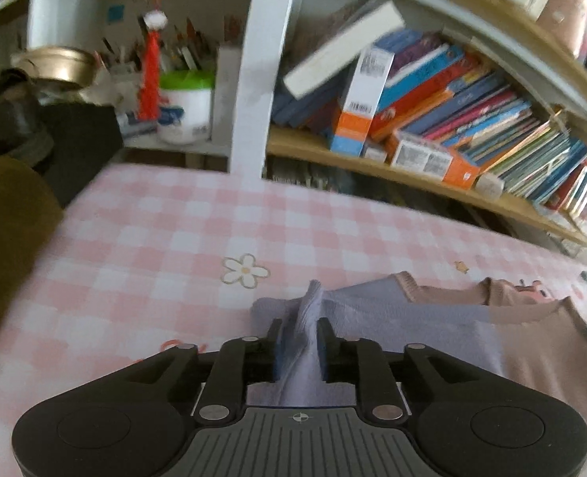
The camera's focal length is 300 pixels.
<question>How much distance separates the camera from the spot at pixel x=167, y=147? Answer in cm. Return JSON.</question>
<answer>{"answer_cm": 39.6}</answer>
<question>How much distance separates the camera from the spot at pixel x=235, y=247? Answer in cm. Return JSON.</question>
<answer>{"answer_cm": 26.0}</answer>
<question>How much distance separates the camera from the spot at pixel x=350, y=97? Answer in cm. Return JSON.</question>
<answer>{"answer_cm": 32.2}</answer>
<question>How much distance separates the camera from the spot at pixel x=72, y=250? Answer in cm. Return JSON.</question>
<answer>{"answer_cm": 21.5}</answer>
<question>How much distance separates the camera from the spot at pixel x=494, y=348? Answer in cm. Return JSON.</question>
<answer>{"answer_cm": 19.6}</answer>
